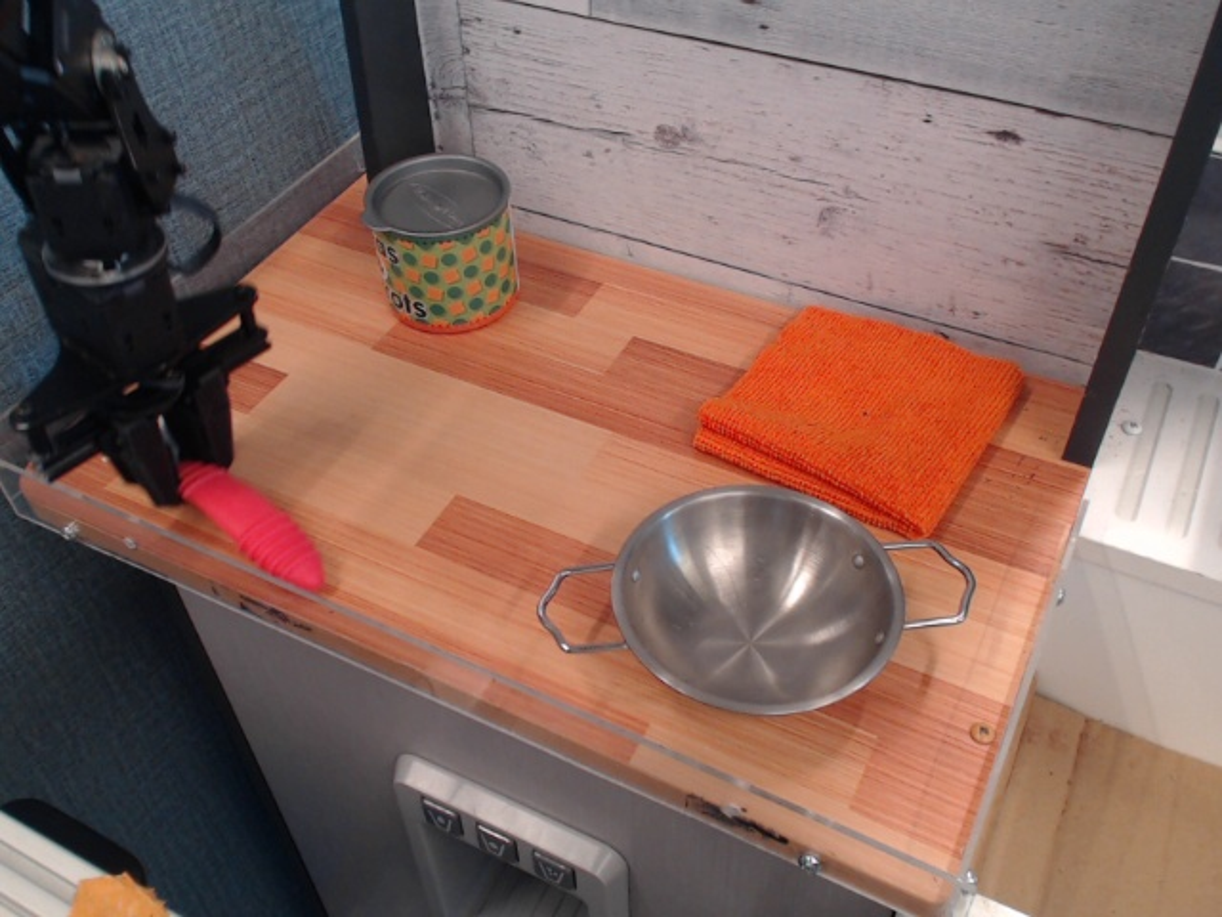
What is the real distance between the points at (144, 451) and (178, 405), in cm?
3.6
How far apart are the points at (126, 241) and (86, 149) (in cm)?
3.1
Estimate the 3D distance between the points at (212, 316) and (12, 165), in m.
0.092
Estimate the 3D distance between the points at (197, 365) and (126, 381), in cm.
3.3
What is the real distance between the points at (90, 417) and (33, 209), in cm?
8.0
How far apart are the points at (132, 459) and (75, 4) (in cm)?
16.6
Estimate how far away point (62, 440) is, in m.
0.418
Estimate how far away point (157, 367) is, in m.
0.421
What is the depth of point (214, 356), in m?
0.448
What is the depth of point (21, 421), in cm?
39.8
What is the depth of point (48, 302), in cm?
42.0
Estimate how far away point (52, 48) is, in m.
0.319
